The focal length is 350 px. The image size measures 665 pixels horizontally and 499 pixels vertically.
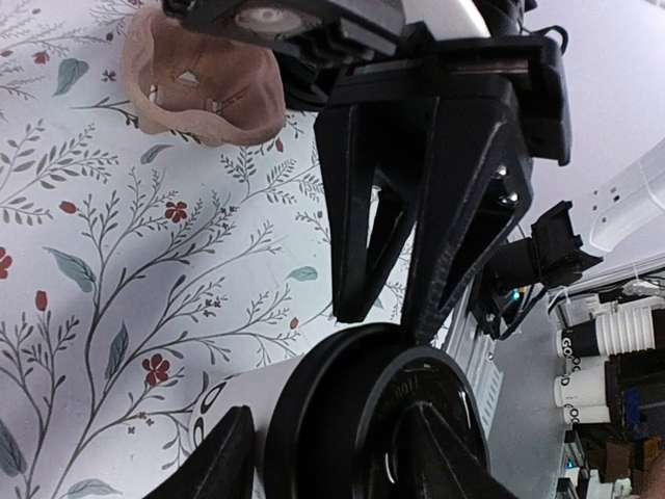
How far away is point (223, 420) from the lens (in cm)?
8.2

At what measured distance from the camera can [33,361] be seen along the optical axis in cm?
11.5

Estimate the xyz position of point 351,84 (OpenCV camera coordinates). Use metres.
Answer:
(0.008, -0.061, 0.125)

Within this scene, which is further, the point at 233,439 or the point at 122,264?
the point at 122,264

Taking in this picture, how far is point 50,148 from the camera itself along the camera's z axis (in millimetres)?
144

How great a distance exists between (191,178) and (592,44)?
571 mm

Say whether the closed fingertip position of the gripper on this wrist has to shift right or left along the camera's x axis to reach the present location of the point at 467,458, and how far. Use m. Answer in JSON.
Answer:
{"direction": "right", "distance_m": 0.029}

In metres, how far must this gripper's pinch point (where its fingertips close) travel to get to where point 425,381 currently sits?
0.03

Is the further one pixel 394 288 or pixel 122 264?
pixel 394 288

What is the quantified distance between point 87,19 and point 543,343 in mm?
755

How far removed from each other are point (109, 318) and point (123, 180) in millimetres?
76

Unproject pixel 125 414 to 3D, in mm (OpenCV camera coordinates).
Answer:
(-98, 81, 137)

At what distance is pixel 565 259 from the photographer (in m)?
0.34

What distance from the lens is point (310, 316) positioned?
23.0cm

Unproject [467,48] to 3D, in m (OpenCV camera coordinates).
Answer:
(0.044, -0.063, 0.097)

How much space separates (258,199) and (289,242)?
36mm

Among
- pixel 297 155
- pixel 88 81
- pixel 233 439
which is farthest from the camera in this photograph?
pixel 297 155

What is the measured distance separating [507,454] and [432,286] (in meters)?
0.41

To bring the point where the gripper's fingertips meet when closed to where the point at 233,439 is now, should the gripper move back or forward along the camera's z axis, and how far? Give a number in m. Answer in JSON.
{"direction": "back", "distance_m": 0.020}

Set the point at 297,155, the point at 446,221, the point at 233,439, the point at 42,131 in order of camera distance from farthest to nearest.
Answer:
1. the point at 297,155
2. the point at 42,131
3. the point at 446,221
4. the point at 233,439

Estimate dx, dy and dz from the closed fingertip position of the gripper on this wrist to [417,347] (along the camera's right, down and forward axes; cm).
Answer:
(2.6, -2.1, 0.6)

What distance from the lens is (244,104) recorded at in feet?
0.69

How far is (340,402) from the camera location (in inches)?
3.18

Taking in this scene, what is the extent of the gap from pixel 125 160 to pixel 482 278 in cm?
38.7

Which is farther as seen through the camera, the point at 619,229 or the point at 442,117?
the point at 619,229

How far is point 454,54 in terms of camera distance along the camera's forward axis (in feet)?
0.33

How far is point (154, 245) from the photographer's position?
174 mm
